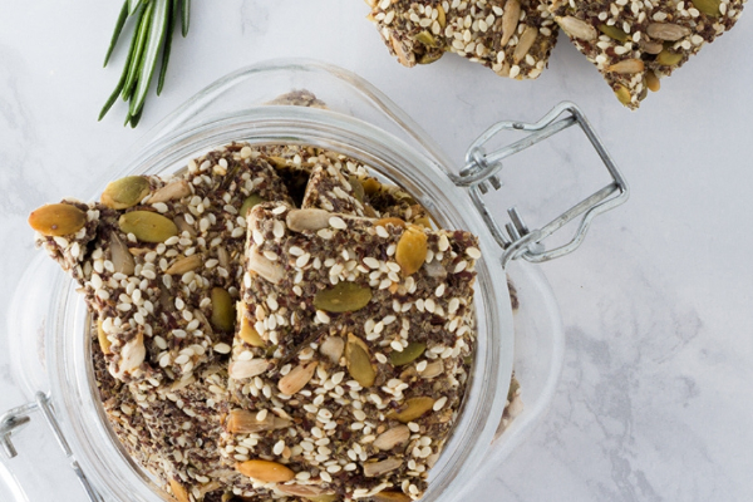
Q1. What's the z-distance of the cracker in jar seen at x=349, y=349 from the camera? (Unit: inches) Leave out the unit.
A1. 9.9

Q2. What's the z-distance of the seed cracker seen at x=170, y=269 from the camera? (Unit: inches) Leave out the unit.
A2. 10.1

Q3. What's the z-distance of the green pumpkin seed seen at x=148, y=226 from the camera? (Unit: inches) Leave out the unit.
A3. 10.0

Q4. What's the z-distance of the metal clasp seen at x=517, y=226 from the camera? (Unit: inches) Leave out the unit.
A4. 10.7

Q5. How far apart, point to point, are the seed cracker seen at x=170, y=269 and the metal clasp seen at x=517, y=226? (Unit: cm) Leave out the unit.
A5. 7.8

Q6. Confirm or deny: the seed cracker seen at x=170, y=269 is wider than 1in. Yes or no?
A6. yes

